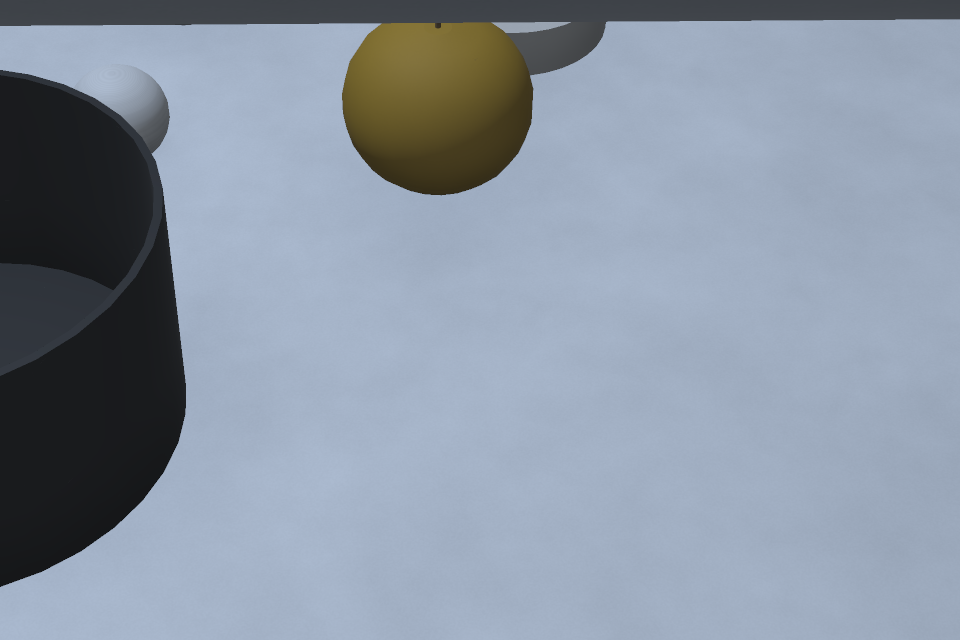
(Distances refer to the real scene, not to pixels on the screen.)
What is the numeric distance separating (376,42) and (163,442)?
190 mm

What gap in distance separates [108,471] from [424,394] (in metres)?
0.125

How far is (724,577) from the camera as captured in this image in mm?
546

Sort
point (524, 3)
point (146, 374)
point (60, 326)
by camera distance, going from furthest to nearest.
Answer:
1. point (60, 326)
2. point (146, 374)
3. point (524, 3)

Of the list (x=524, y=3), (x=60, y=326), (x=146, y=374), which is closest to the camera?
(x=524, y=3)

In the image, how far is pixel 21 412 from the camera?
1.612 ft

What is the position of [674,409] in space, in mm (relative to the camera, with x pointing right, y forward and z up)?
(72, 601, -33)

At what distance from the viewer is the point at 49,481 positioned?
518 mm

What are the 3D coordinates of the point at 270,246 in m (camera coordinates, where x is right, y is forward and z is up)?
(-0.086, 0.663, 0.030)

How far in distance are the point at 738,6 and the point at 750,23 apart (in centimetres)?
56.5

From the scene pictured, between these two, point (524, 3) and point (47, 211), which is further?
point (47, 211)

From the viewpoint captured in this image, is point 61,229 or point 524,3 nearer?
point 524,3

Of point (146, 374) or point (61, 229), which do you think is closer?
point (146, 374)

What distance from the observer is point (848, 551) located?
0.555 meters

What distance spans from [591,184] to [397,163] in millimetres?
92

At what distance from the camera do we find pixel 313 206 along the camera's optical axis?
0.682 metres

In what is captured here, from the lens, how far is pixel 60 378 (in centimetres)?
49.5

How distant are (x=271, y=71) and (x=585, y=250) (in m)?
0.186

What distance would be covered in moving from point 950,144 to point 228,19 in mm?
554

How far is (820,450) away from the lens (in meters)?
0.588

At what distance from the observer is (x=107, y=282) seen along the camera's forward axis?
63.5 cm

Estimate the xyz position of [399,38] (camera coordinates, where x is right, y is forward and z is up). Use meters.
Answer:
(-0.032, 0.647, 0.113)

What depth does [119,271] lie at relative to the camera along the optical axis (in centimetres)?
62.5
